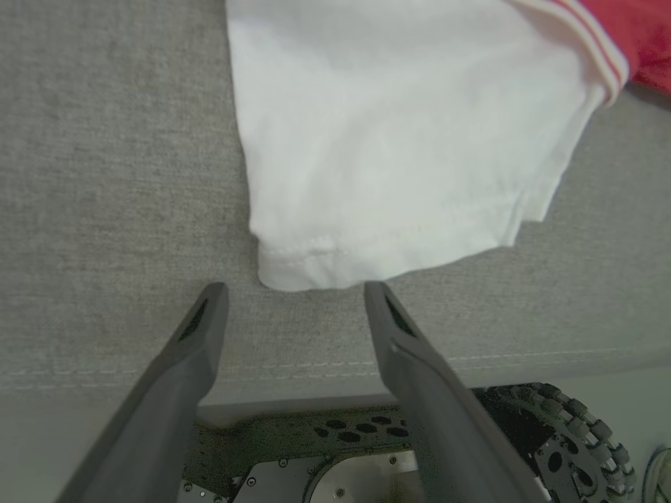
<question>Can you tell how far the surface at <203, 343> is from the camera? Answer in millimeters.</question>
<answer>77 millimeters.</answer>
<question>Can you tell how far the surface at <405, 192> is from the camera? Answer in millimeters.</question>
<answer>114 millimeters.</answer>
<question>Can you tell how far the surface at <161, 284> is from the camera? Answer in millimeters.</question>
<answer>102 millimeters.</answer>
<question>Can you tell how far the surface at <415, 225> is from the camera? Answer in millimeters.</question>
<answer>115 millimeters.</answer>
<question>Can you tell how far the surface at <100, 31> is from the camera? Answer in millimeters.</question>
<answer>81 millimeters.</answer>
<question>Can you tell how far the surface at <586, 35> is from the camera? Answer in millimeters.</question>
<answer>121 millimeters.</answer>
